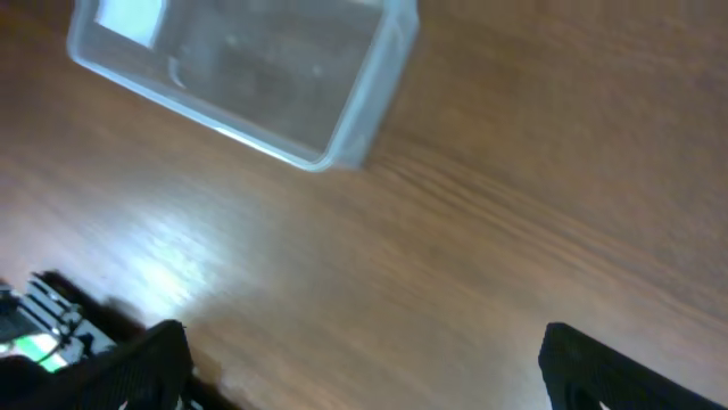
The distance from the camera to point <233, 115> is 430 mm.
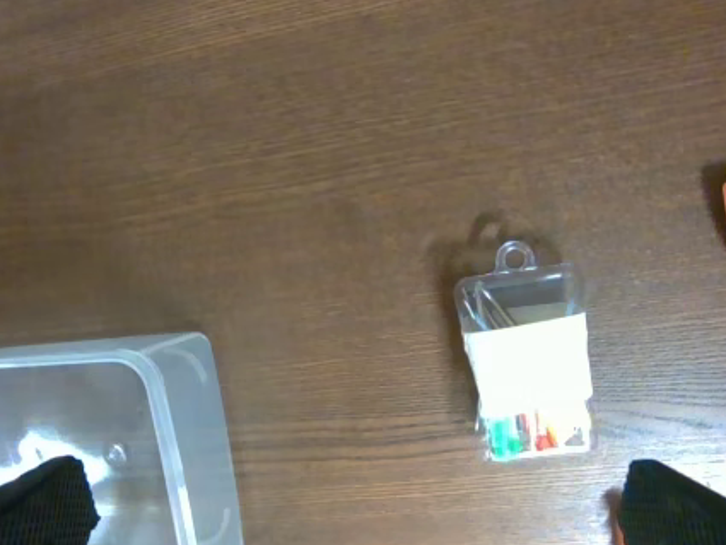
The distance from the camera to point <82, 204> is 364 mm.
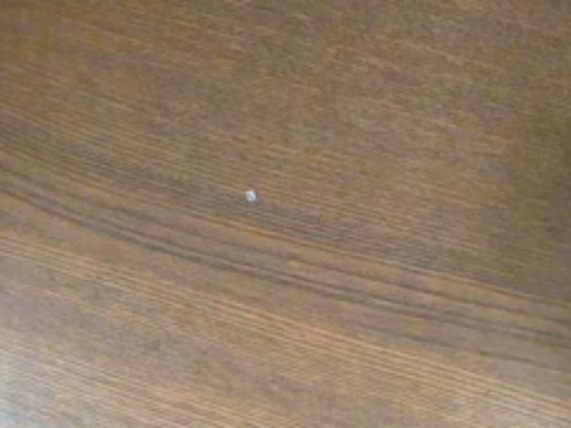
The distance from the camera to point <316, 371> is 356 mm.
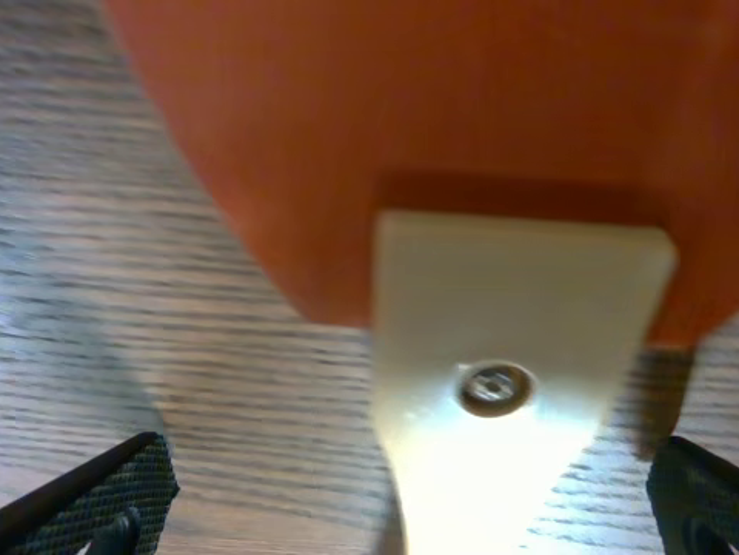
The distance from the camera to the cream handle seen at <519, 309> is 58 mm.
